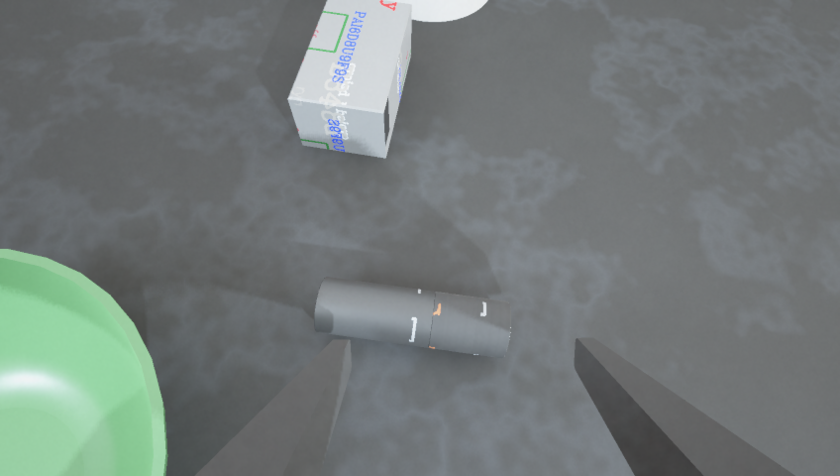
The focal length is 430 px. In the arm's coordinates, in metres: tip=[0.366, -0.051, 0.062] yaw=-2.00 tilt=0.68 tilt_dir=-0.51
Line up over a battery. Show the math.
Battery: pixel (413, 316)
Going straight down, the gripper lands at: (453, 367)
Offset right in the image ≈ -0.016 m
Offset up in the image ≈ 0.014 m
Image right, in the arm's axes = (cos(yaw), sin(yaw)) = (cos(-2.00), sin(-2.00)) = (-0.416, -0.909)
Image up, in the arm's axes = (-sin(yaw), cos(yaw)) = (0.909, -0.416)
Move = offset right × image right + offset up × image up = -0.016 × (-0.416, -0.909) + 0.014 × (0.909, -0.416) = (0.019, 0.009) m
New position = tip + move = (0.366, -0.051) + (0.019, 0.009) = (0.385, -0.042) m
Distance to move = √(0.019² + 0.009²) = 0.021 m
Lined up before moving (within 0.02 m)? 0.021 ≥ 0.02, so no
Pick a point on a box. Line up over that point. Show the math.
Box: pixel (353, 76)
Going straight down, the gripper lands at: (453, 367)
Offset right in the image ≈ -0.043 m
Offset up in the image ≈ 0.116 m
Image right, in the arm's axes = (cos(yaw), sin(yaw)) = (cos(-2.00), sin(-2.00)) = (-0.416, -0.909)
Image up, in the arm's axes = (-sin(yaw), cos(yaw)) = (0.909, -0.416)
Move = offset right × image right + offset up × image up = -0.043 × (-0.416, -0.909) + 0.116 × (0.909, -0.416) = (0.123, -0.009) m
New position = tip + move = (0.366, -0.051) + (0.123, -0.009) = (0.489, -0.060) m
Distance to move = √(0.123² + (-0.009)²) = 0.123 m
Lined up before moving (within 0.02 m)? 0.123 ≥ 0.02, so no
